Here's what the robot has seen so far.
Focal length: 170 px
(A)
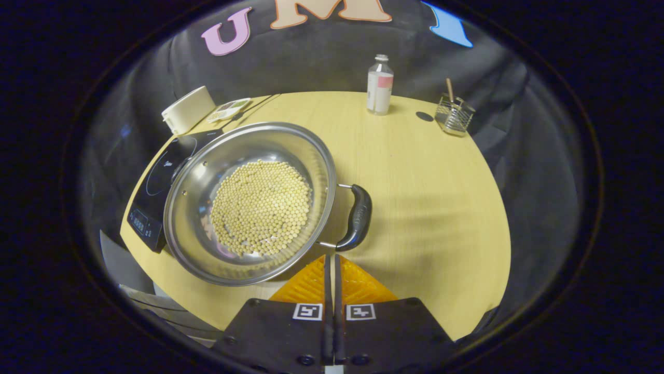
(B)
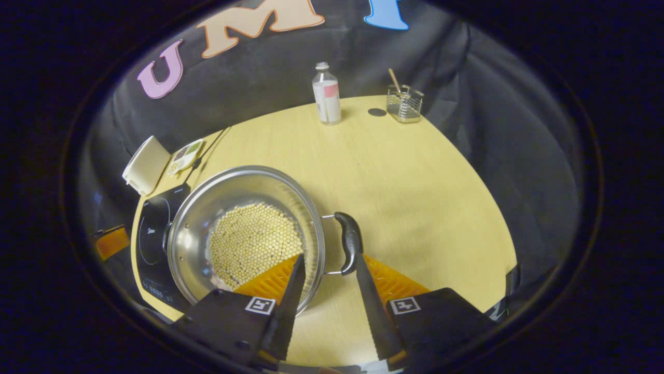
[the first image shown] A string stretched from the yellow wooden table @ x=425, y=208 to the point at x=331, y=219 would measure 15 cm.
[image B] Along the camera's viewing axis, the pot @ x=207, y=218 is 24 cm out.
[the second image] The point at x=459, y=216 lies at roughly 24 cm from the camera.
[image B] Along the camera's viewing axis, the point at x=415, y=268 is 20 cm out.
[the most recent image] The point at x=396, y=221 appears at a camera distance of 25 cm.
